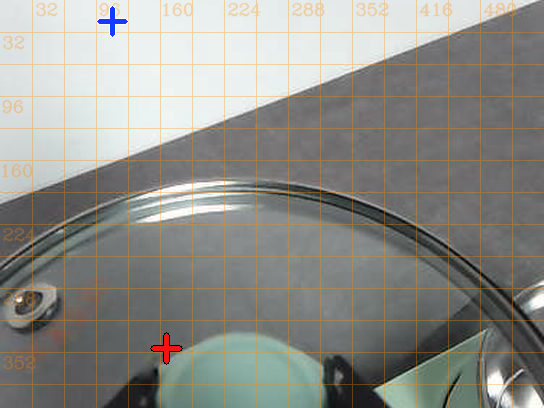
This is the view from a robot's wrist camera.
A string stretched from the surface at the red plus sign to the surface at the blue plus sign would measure 401 millimetres.
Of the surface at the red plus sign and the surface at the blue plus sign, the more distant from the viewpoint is the surface at the blue plus sign.
